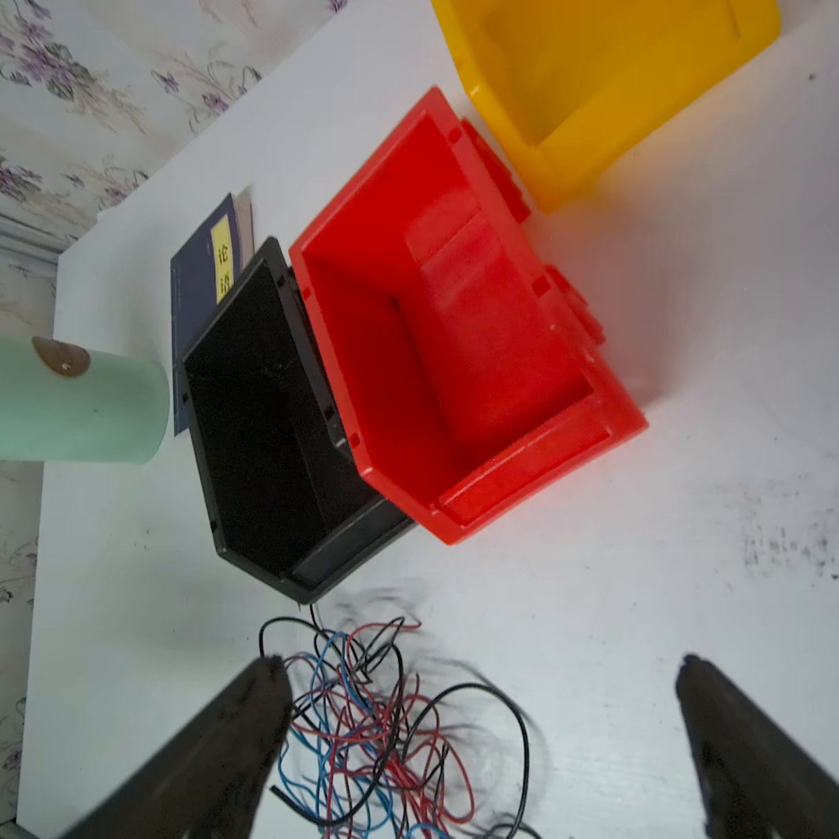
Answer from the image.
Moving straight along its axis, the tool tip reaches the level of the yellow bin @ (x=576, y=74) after 0.265 m.
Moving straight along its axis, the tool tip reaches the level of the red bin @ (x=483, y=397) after 0.195 m.
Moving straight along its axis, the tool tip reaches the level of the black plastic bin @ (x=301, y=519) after 0.201 m.
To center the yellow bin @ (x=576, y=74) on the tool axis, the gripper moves 0.058 m to the right and 0.132 m up.
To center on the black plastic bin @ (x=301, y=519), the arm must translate left.
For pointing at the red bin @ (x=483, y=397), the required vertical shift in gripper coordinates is down.
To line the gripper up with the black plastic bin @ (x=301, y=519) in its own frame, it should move 0.121 m to the left and 0.119 m down.
